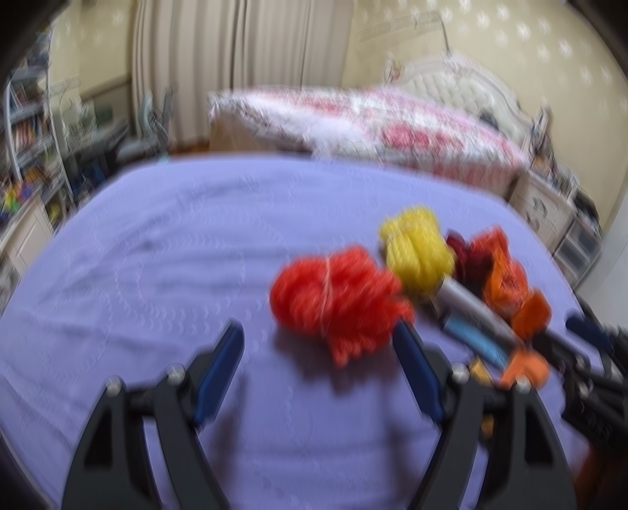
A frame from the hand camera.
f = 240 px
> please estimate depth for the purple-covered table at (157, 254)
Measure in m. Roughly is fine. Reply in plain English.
Roughly 0.18 m from the viewpoint.
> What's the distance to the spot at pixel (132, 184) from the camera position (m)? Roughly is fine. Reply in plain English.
About 0.29 m from the camera.
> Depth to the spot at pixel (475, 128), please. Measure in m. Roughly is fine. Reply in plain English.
The spot at pixel (475, 128) sits about 1.23 m away.
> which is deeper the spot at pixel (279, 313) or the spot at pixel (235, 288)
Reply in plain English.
The spot at pixel (235, 288) lies farther out.
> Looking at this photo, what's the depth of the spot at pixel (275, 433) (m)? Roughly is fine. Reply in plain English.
Roughly 0.10 m.
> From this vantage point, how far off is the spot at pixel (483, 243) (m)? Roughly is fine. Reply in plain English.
Close to 0.19 m.
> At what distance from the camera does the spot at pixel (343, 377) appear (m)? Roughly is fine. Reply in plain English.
I'd estimate 0.13 m.
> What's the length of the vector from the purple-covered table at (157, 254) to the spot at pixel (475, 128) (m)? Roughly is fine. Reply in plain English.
Estimated: 1.90 m.
